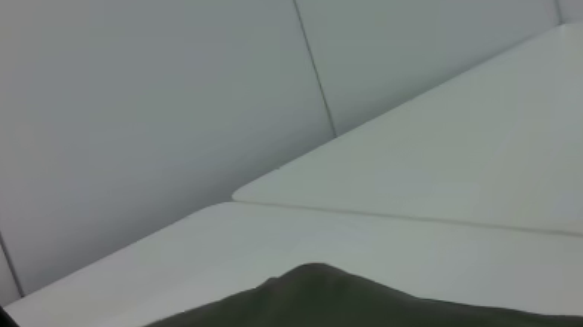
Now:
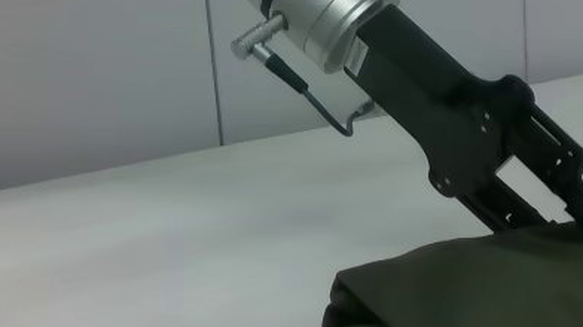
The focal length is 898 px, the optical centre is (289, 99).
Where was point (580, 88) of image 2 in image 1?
[384, 131]
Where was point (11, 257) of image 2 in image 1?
out of view
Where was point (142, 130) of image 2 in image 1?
out of view
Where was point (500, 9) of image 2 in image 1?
[289, 69]
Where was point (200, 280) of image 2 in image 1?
out of view
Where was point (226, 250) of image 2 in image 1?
out of view
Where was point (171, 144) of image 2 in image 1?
out of view
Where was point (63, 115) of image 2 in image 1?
out of view
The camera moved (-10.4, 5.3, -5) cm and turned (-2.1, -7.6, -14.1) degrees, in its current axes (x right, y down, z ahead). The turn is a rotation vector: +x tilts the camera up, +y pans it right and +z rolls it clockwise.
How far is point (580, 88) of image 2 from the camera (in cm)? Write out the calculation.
Same point in image 1: (384, 131)
Lens distortion: small
With the camera's turn undone = (384, 131) rotated by (2.1, 7.6, 14.1) degrees = (499, 136)
Shift in x = 499 - 580 = -81 px
Pixels from centre = 499 - 289 = 210 px
Depth = (focal length * move right - pixels from centre * move ahead) / shift = (898 * (-10.4) - 210 * (-5)) / (-81) = (-9339.2 - (-1050)) / (-81) = -8289.2 / (-81) = 102.3 cm
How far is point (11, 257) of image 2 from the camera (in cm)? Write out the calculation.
Same point in image 1: out of view, so can't triangulate
Depth: about 61.4 cm
